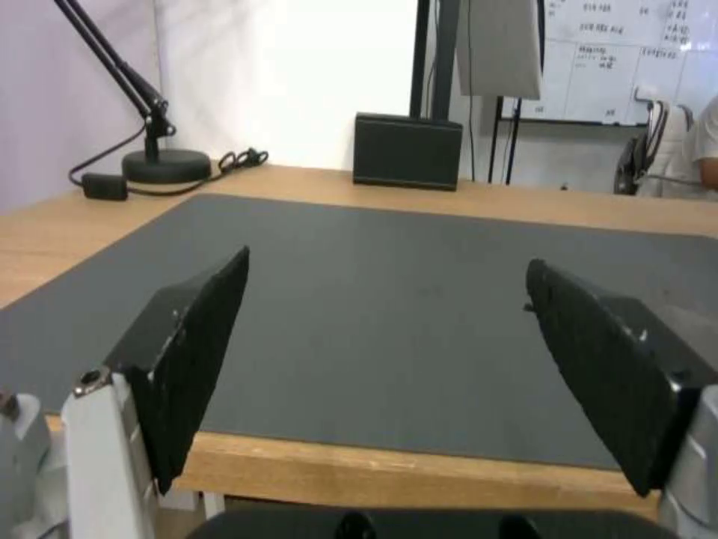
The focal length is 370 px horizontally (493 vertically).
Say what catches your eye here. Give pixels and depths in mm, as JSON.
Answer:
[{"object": "bare mat", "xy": [389, 323], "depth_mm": 293}]

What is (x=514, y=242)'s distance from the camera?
46.4cm

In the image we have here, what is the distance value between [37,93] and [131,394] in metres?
0.953

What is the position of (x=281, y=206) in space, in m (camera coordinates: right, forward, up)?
(-0.111, 0.527, 0.069)

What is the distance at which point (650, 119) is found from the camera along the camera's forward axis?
204.4cm

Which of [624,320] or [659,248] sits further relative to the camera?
[659,248]

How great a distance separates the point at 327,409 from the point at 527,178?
3.208 meters

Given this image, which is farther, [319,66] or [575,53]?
[575,53]

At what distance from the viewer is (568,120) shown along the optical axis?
274.0cm

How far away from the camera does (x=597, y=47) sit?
261.2 centimetres

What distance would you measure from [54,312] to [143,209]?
9.46 inches

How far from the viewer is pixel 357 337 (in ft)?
0.900

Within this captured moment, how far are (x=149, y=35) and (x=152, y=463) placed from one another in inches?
32.83

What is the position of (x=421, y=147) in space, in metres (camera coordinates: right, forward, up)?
(0.116, 0.670, 0.170)

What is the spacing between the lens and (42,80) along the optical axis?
0.739 m

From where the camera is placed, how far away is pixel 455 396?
0.761 feet

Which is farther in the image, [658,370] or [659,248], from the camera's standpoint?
[659,248]

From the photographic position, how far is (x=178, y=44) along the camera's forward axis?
0.753m
